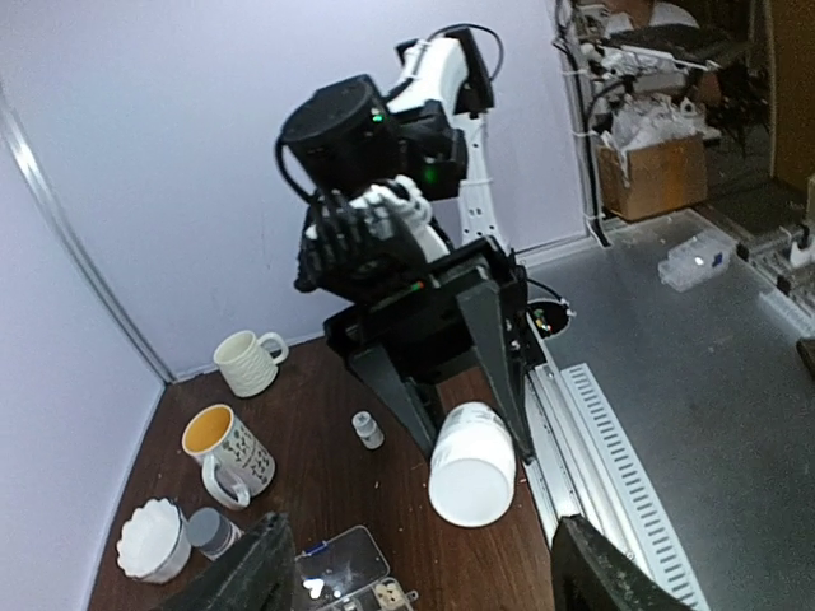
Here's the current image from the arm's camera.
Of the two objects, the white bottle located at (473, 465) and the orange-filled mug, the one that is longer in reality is the orange-filled mug.
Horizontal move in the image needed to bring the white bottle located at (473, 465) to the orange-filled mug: left.
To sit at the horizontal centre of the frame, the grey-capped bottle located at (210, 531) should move right.
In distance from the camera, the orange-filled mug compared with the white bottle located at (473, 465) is farther.
